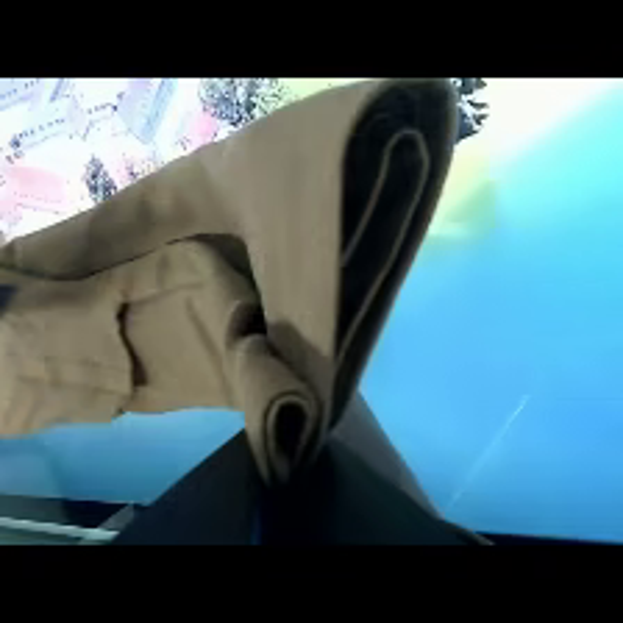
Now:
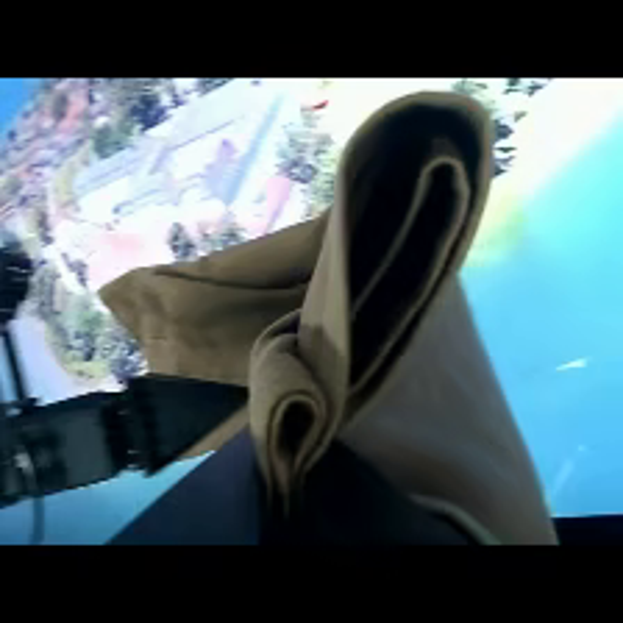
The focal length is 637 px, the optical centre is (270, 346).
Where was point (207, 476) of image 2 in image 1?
on the gripper
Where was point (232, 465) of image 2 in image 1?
on the gripper
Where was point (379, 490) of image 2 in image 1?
on the gripper
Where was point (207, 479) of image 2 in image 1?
on the gripper
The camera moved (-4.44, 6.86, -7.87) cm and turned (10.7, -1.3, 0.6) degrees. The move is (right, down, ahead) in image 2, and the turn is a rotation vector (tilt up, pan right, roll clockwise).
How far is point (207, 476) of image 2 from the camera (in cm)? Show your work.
Same point in image 1: it moves with the camera, so can't triangulate
Depth by eye ≈ 12.3 cm
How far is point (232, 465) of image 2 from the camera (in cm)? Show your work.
Same point in image 1: it moves with the camera, so can't triangulate
Depth by eye ≈ 12.9 cm
